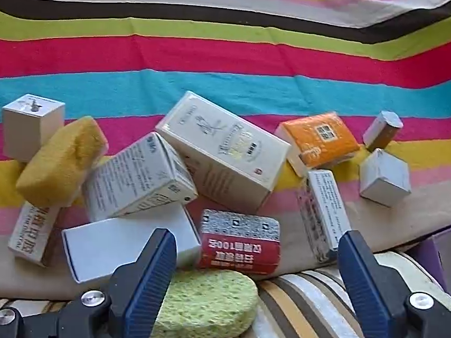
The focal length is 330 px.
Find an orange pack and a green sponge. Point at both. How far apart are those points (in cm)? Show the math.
Orange pack: pixel (317, 141), depth ≈ 30.1 cm
Green sponge: pixel (203, 308), depth ≈ 16.2 cm
Gap across the image ≈ 12.8 cm
Depth gap = 30.1 − 16.2 = 13.9 cm
Distance = √(gap across the image² + depth gap²) = √(12.8² + 13.9²) = 18.9 cm
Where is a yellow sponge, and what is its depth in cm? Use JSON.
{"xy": [63, 162], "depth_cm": 17.4}
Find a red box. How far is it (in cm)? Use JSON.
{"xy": [243, 250], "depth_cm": 21.4}
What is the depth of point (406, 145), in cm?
39.4
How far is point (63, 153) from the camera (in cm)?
17.5
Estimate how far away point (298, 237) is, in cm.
26.8
